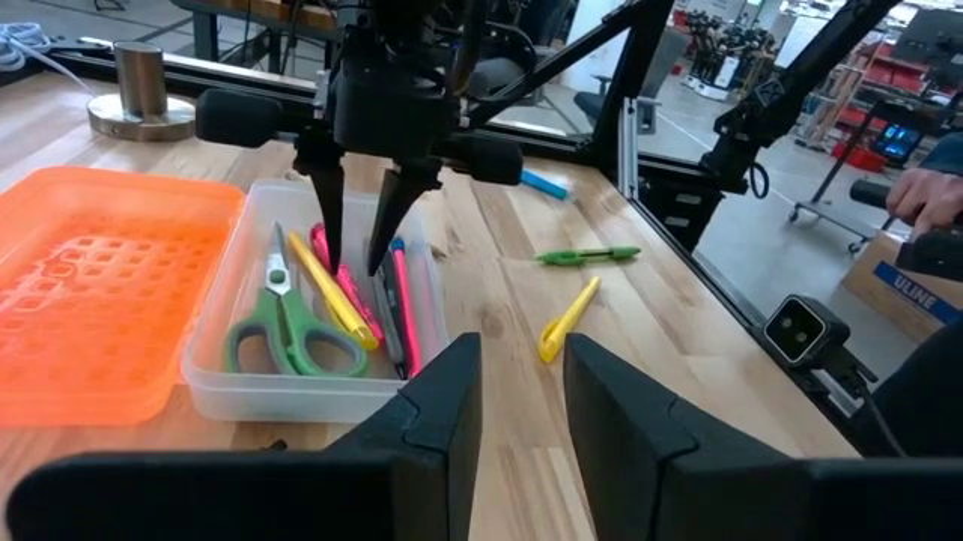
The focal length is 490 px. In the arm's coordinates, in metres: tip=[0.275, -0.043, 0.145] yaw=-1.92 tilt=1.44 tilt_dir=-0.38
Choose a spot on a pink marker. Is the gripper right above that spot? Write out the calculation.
Pink marker: pixel (346, 280)
Going straight down, the gripper lands: below the image
Error right in the image ≈ -0.088 m
Error up in the image ≈ 0.220 m
Image right, in the arm's axes = (cos(yaw), sin(yaw)) = (cos(-1.92), sin(-1.92)) = (-0.342, -0.940)
Image up, in the arm's axes = (-sin(yaw), cos(yaw)) = (0.940, -0.342)
Move = error right × image right + error up × image up = -0.088 × (-0.342, -0.940) + 0.220 × (0.940, -0.342) = (0.237, 0.007) m
Goal = tip + move = (0.275, -0.043) + (0.237, 0.007) = (0.512, -0.036) m
Distance to move = √(0.237² + 0.007²) = 0.237 m
Lined up (within 0.02 m)? 0.237 ≥ 0.02, so no
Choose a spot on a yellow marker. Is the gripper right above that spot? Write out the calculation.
Yellow marker: pixel (349, 320)
Going straight down, the gripper lands: below the image
Error right in the image ≈ -0.073 m
Error up in the image ≈ 0.171 m
Image right, in the arm's axes = (cos(yaw), sin(yaw)) = (cos(-1.92), sin(-1.92)) = (-0.342, -0.940)
Image up, in the arm's axes = (-sin(yaw), cos(yaw)) = (0.940, -0.342)
Move = error right × image right + error up × image up = -0.073 × (-0.342, -0.940) + 0.171 × (0.940, -0.342) = (0.186, 0.010) m
Goal = tip + move = (0.275, -0.043) + (0.186, 0.010) = (0.461, -0.033) m
Distance to move = √(0.186² + 0.010²) = 0.186 m
Lined up (within 0.02 m)? 0.186 ≥ 0.02, so no
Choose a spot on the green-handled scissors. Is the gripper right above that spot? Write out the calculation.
Green-handled scissors: pixel (282, 320)
Going straight down, the gripper lands: below the image
Error right in the image ≈ -0.111 m
Error up in the image ≈ 0.160 m
Image right, in the arm's axes = (cos(yaw), sin(yaw)) = (cos(-1.92), sin(-1.92)) = (-0.342, -0.940)
Image up, in the arm's axes = (-sin(yaw), cos(yaw)) = (0.940, -0.342)
Move = error right × image right + error up × image up = -0.111 × (-0.342, -0.940) + 0.160 × (0.940, -0.342) = (0.188, 0.050) m
Goal = tip + move = (0.275, -0.043) + (0.188, 0.050) = (0.463, 0.007) m
Distance to move = √(0.188² + 0.050²) = 0.195 m
Lined up (within 0.02 m)? 0.195 ≥ 0.02, so no
